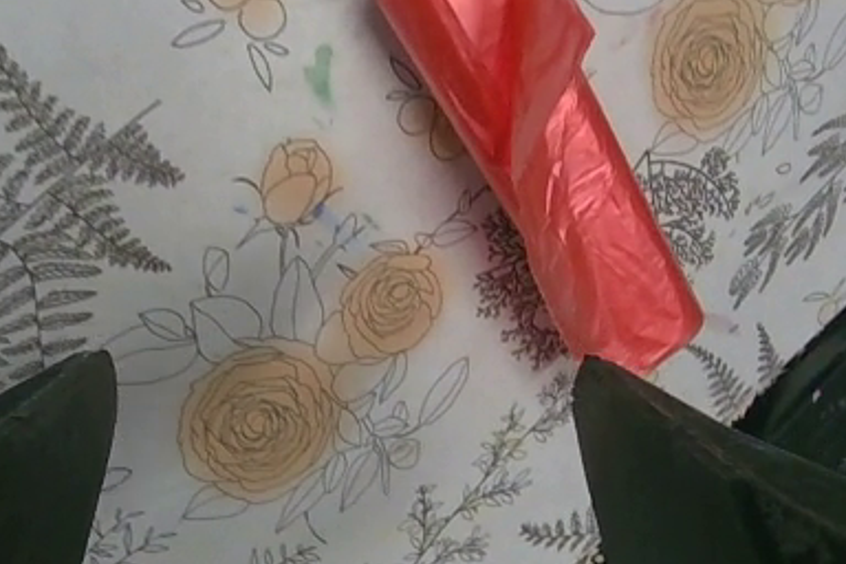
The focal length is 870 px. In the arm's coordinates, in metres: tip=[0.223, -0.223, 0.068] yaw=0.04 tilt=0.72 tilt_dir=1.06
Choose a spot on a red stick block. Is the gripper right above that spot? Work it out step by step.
Red stick block: pixel (494, 31)
Spot straight below the gripper: (255, 297)
Offset right in the image ≈ 0.042 m
Offset up in the image ≈ 0.057 m
Image right, in the arm's axes = (cos(yaw), sin(yaw)) = (cos(0.04), sin(0.04)) = (0.999, 0.040)
Image up, in the arm's axes = (-sin(yaw), cos(yaw)) = (-0.040, 0.999)
Move = offset right * image right + offset up * image up = 0.042 * (0.999, 0.040) + 0.057 * (-0.040, 0.999) = (0.040, 0.059) m
Goal = tip + move = (0.223, -0.223) + (0.040, 0.059) = (0.263, -0.164) m
Length of the move = sqrt(0.040^2 + 0.059^2) = 0.071 m
Lined up (within 0.02 m)? 0.071 >= 0.02, so no
